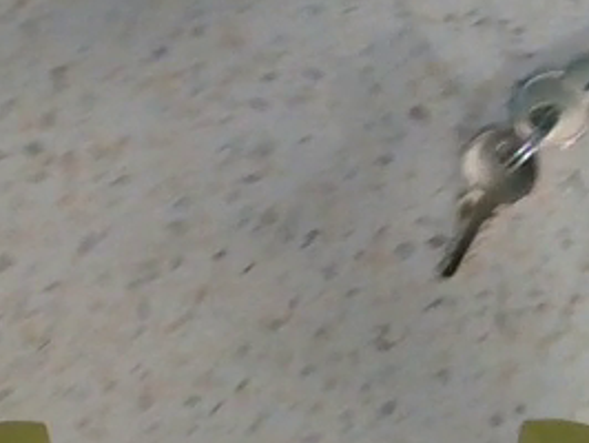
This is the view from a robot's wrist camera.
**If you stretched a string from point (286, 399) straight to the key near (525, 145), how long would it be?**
0.068m.

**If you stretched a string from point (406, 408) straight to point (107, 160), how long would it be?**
0.077m.

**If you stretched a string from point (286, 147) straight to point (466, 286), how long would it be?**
0.044m.

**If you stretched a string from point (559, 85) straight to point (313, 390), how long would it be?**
0.076m.

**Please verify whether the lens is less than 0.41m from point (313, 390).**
Yes.

